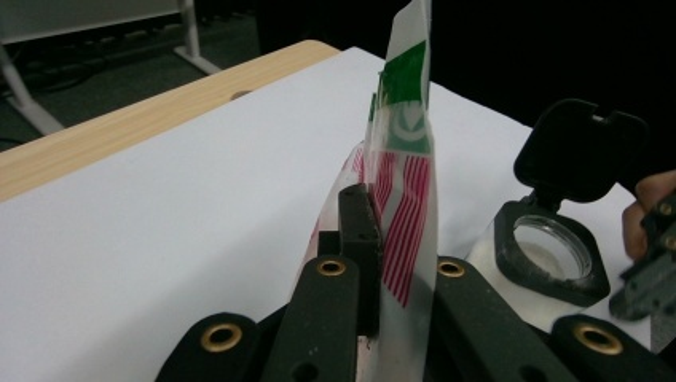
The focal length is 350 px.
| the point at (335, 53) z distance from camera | 25 inches |
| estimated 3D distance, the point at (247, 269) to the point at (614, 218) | 17 inches |
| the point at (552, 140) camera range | 10 inches |
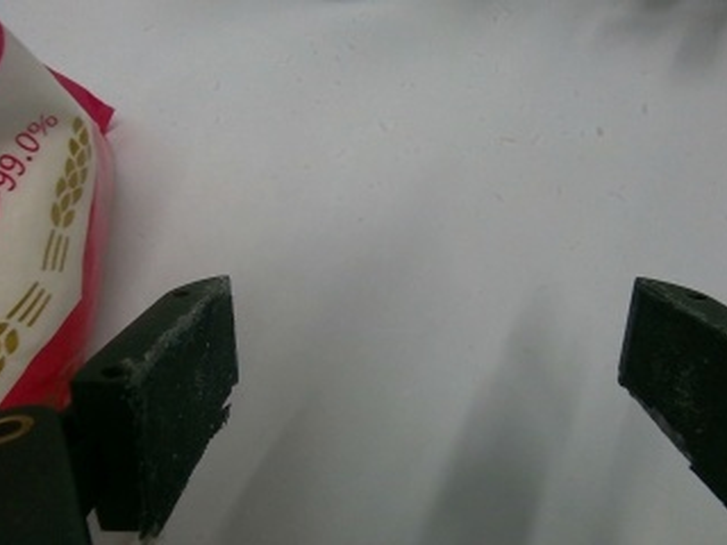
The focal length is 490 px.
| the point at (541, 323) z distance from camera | 5 inches |
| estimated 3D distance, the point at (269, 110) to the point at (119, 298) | 3 inches |
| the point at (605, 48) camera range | 8 inches |
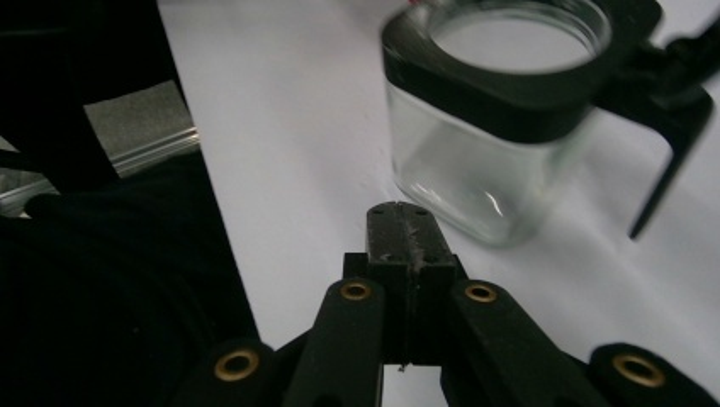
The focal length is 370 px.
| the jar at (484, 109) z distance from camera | 4 inches |
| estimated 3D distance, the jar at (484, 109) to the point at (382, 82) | 6 inches |
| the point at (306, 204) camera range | 7 inches |
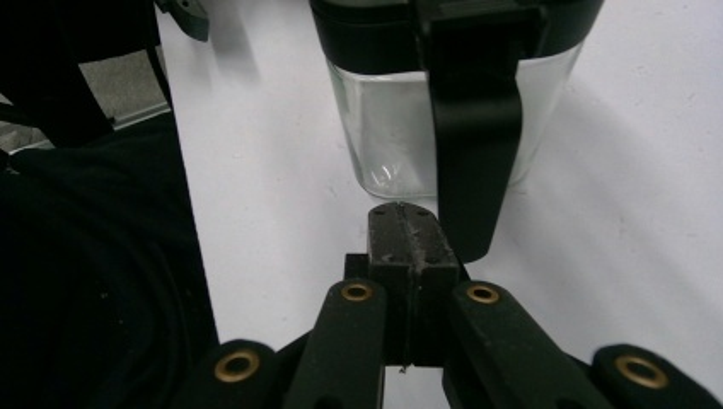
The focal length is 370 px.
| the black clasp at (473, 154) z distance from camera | 3 inches |
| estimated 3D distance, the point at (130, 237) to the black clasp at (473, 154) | 10 inches |
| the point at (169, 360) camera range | 9 inches |
